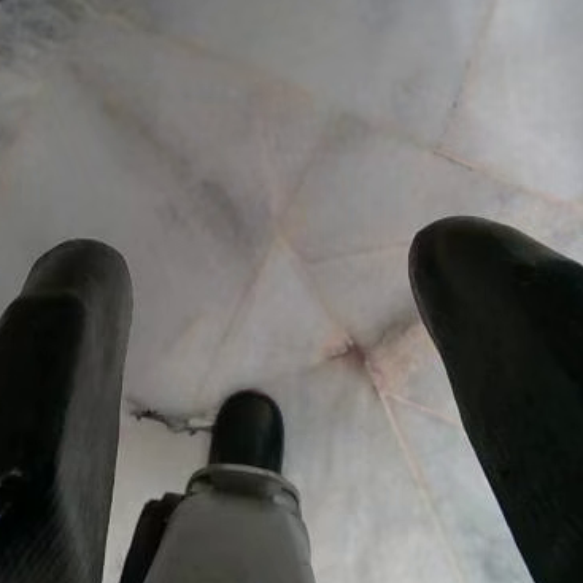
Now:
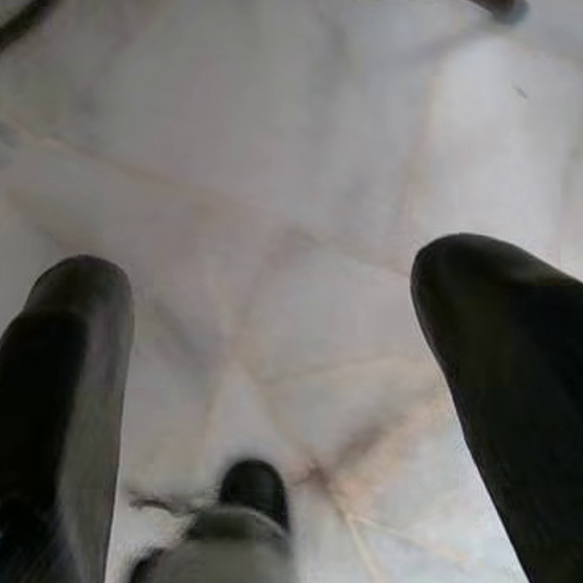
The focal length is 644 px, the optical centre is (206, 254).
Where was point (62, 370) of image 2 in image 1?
on the gripper
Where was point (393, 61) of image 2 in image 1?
out of view
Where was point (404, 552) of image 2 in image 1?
[429, 425]
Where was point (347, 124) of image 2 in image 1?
[410, 15]
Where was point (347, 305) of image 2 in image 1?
[395, 190]
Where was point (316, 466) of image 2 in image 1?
[354, 343]
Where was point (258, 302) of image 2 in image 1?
[308, 181]
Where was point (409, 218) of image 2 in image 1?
[463, 110]
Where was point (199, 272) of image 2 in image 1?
[253, 149]
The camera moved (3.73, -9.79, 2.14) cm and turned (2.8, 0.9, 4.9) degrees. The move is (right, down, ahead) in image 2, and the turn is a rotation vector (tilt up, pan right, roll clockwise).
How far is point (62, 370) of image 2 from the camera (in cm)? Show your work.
Same point in image 1: it moves with the camera, so can't triangulate
Depth ≈ 6.6 cm
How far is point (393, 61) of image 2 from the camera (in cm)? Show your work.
Same point in image 1: out of view, so can't triangulate
Depth ≈ 65.1 cm
